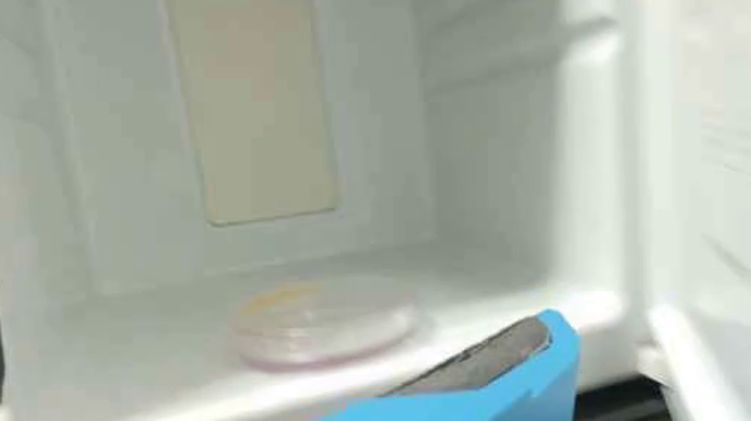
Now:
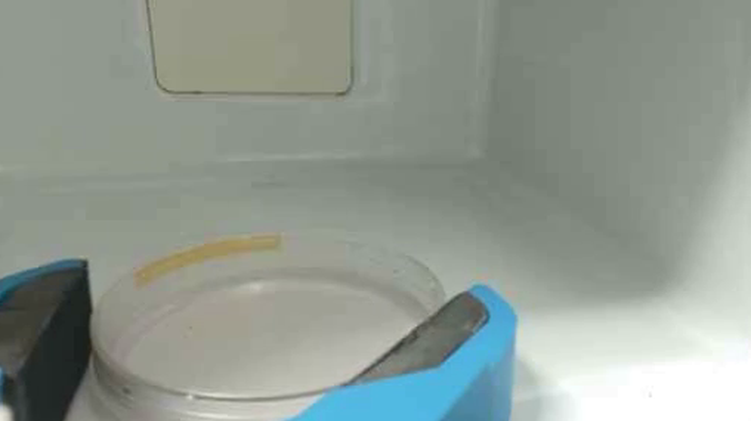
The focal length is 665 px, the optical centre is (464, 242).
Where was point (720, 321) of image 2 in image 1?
[565, 287]
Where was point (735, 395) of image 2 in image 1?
[566, 311]
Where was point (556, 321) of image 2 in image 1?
[470, 303]
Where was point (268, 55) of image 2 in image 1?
[270, 195]
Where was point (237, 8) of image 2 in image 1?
[248, 168]
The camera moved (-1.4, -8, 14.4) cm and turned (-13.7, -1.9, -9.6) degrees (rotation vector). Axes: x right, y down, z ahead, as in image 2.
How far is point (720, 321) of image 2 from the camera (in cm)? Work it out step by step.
Same point in image 1: (565, 287)
Lens distortion: small
Without the rotation = (565, 287) rotated by (13.7, 1.9, 9.6) degrees = (593, 146)
Shift in y = 146 - 321 = -175 px
Pixels from centre = 146 - 242 = -96 px
Depth = (focal length · move down - pixels from centre · move ahead) / shift = (665 · (-8) - (-96) · 14.4) / (-175) = (-5320 - (-1382.4)) / (-175) = -3937.6 / (-175) = 22.5 cm
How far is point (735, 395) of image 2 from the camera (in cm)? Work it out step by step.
Same point in image 1: (566, 311)
Lens distortion: small
Without the rotation = (566, 311) rotated by (13.7, 1.9, 9.6) degrees = (589, 170)
Shift in y = 170 - 395 = -225 px
Pixels from centre = 170 - 242 = -72 px
Depth = (focal length · move down - pixels from centre · move ahead) / shift = (665 · (-8) - (-72) · 14.4) / (-225) = (-5320 - (-1036.8)) / (-225) = -4283.2 / (-225) = 19.0 cm
